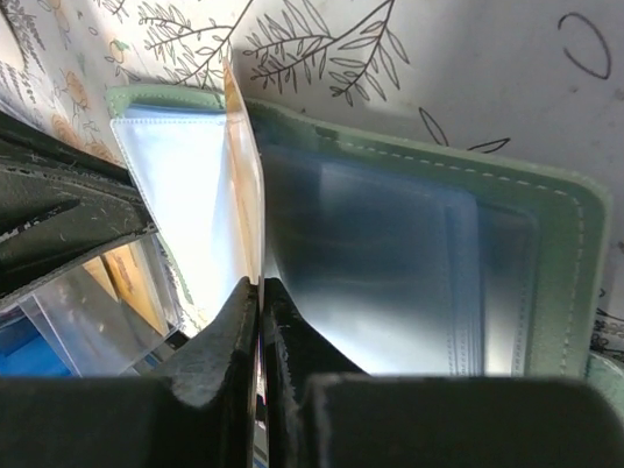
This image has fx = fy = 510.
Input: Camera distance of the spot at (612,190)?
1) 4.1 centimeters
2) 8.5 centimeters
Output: 2
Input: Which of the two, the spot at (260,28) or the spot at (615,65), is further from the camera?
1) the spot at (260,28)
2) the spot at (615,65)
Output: 1
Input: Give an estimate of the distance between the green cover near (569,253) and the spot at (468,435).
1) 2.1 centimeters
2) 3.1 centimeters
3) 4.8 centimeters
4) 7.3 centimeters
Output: 4
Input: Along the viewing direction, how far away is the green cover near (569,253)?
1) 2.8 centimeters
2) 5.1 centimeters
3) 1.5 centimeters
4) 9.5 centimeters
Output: 4
